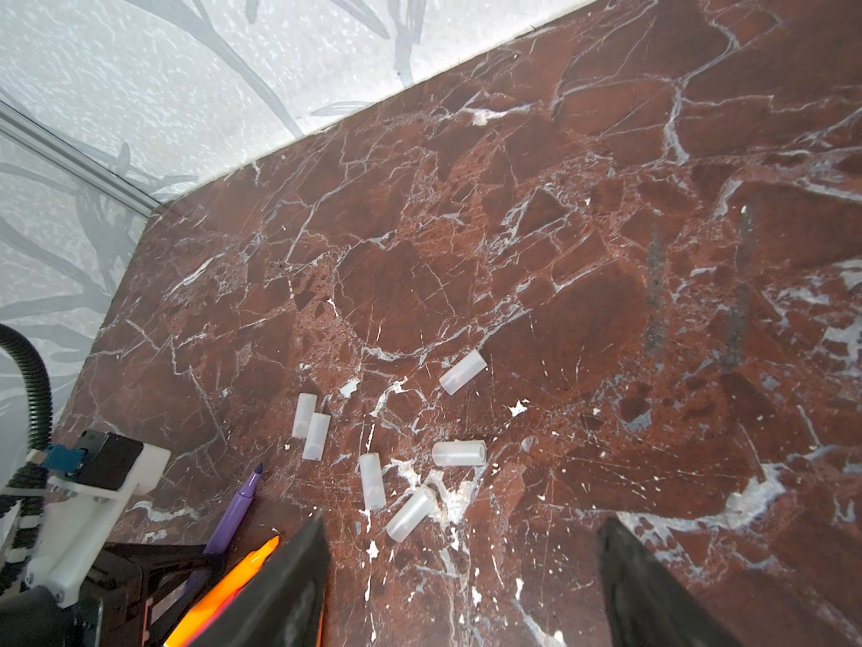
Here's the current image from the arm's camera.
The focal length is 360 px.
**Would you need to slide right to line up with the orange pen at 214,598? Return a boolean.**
False

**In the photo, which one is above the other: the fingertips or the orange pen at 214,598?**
The fingertips

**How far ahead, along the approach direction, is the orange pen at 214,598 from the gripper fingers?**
0.104 metres

